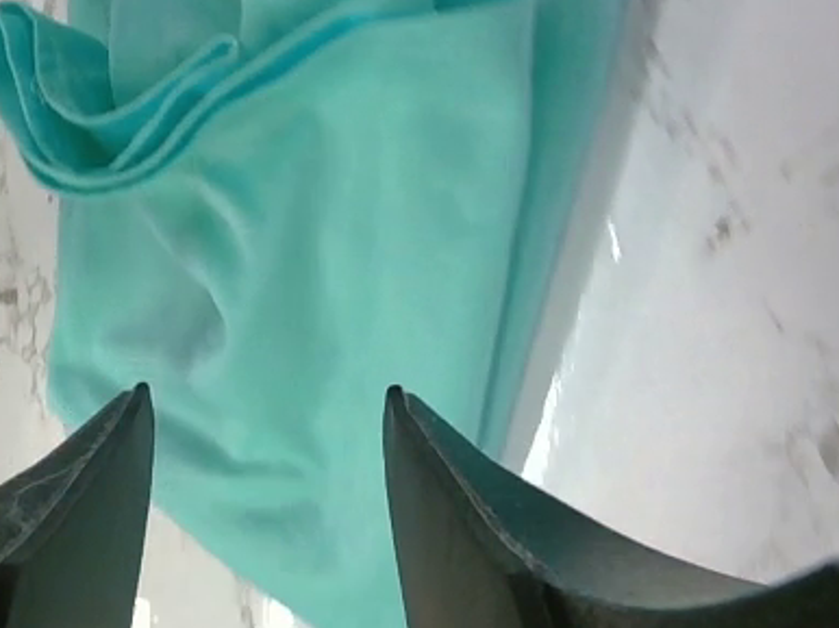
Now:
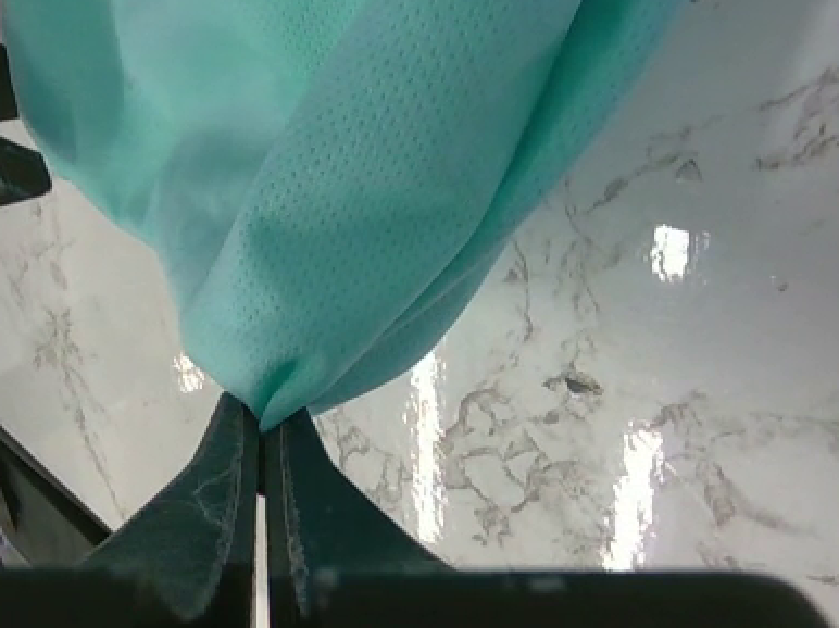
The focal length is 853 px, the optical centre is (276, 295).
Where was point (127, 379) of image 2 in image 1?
out of view
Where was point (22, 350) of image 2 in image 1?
out of view
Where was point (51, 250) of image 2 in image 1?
hidden
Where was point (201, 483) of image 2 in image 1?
on the gripper
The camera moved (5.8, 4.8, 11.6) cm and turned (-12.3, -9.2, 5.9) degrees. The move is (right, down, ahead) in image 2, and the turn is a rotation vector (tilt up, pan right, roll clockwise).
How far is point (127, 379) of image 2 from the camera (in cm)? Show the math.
In image 1: out of view, so can't triangulate
Depth by eye ≈ 35.7 cm
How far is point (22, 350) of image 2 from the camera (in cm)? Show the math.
In image 1: out of view, so can't triangulate
Depth by eye ≈ 44.9 cm
